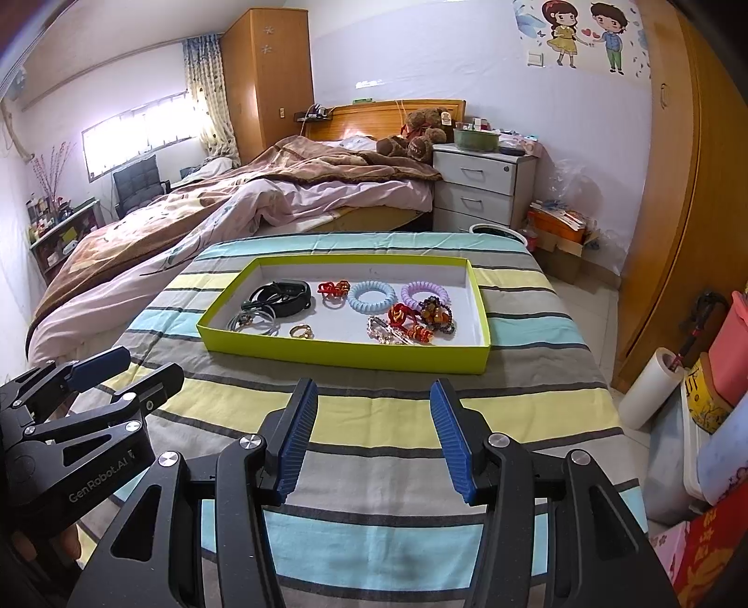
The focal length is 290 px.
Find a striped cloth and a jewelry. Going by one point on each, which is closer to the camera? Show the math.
Striped cloth: pixel (375, 526), depth ≈ 14.1 cm
Jewelry: pixel (370, 285), depth ≈ 33.8 cm
Compare the depths: 14.1 < 33.8
Closer: striped cloth
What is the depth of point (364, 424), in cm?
20.6
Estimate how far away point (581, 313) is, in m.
1.052
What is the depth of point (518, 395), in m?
0.210
